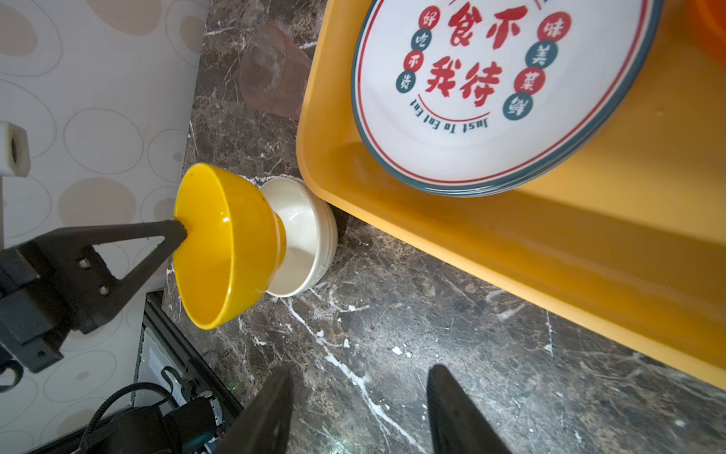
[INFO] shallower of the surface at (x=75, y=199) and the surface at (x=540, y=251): the surface at (x=540, y=251)
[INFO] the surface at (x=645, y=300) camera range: 16.9 cm
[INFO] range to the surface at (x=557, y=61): 17.8 cm
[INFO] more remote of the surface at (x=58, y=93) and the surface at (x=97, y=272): the surface at (x=58, y=93)
